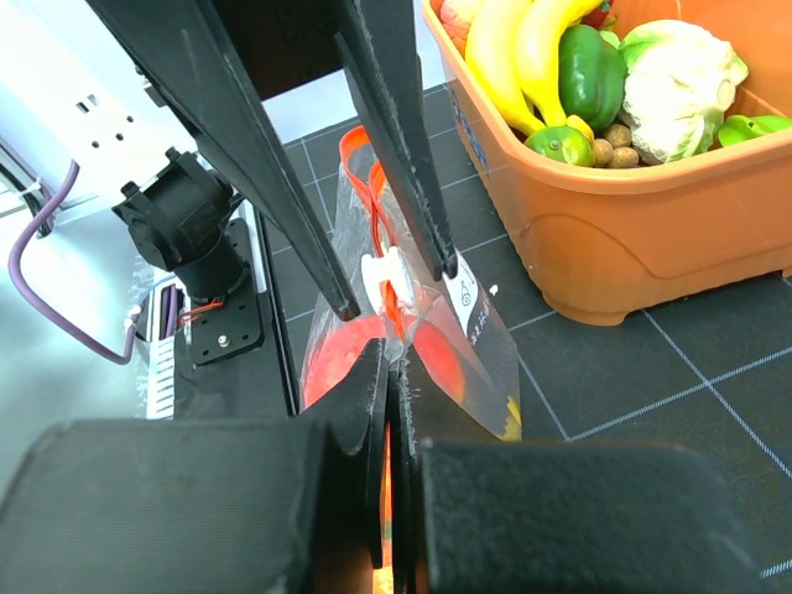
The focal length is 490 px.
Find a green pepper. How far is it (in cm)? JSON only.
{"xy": [592, 68], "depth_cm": 40.0}
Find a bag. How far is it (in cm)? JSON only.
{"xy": [402, 308], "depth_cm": 11.8}
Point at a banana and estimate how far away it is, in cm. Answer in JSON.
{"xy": [490, 36], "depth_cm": 38.5}
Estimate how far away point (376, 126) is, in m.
0.112
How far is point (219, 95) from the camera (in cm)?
10.0
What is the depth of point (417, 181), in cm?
11.4
